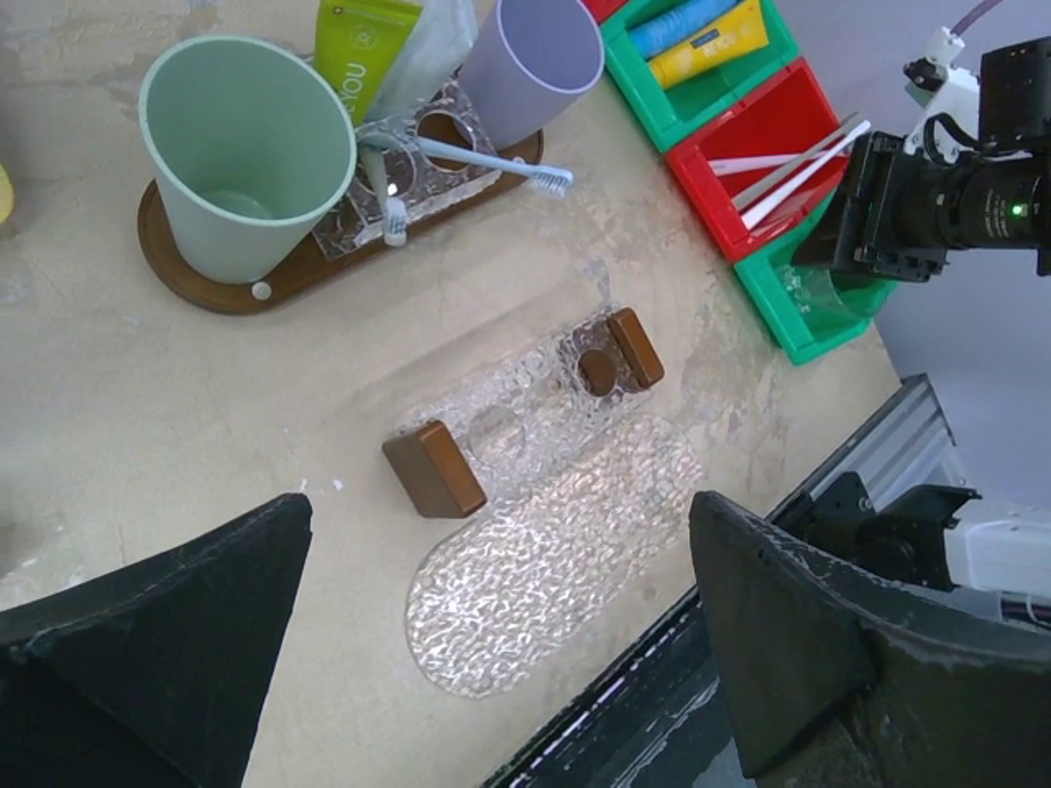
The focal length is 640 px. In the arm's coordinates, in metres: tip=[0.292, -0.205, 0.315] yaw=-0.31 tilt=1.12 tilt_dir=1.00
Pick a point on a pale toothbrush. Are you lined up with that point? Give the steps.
Pale toothbrush: at (477, 160)
Where the gripper would land if it went straight down: (292, 530)
Gap right in the image ≈ 0.067 m
Gap up in the image ≈ 0.211 m
Image right, in the arm's axes = (cos(yaw), sin(yaw)) = (cos(-0.31), sin(-0.31)) = (0.952, -0.305)
Image up, in the arm's axes = (-sin(yaw), cos(yaw)) = (0.305, 0.952)
Move = gap right × image right + gap up × image up = 0.067 × (0.952, -0.305) + 0.211 × (0.305, 0.952) = (0.128, 0.180) m
New position = tip + move = (0.292, -0.205) + (0.128, 0.180) = (0.420, -0.025) m
Distance to move = √(0.128² + 0.180²) = 0.221 m
Lined up (within 0.02 m)? 0.221 ≥ 0.02, so no
